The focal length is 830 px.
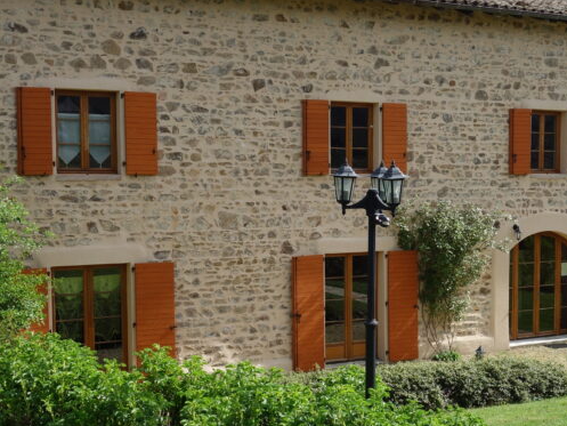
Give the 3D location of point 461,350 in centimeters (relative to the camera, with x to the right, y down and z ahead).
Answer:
(293, 226, 1346)

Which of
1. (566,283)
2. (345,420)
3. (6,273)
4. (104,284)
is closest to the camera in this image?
(345,420)

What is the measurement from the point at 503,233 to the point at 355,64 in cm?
382

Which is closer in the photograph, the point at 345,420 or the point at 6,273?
the point at 345,420

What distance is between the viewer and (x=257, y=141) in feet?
39.2

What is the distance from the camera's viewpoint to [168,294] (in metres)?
11.5

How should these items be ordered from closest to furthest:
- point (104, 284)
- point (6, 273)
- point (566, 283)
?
point (6, 273)
point (104, 284)
point (566, 283)

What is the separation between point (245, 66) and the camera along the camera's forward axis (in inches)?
467

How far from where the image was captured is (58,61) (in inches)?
435

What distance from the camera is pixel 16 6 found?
428 inches

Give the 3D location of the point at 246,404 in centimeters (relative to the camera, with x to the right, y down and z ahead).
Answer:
(-26, 139, 612)

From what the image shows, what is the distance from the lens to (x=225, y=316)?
11892 millimetres

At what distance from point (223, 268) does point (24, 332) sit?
333cm

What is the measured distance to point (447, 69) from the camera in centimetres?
1307

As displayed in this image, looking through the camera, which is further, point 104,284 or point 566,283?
point 566,283

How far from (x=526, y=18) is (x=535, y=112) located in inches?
62.2

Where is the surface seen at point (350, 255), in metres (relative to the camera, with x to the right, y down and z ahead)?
(1.03, 0.65, 12.75)

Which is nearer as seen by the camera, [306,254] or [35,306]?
[35,306]

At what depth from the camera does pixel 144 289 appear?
1138 centimetres

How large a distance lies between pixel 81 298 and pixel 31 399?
5184 mm

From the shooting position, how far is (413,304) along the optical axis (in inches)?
509

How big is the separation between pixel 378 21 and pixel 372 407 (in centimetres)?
791

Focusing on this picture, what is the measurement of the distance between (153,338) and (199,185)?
84.5 inches
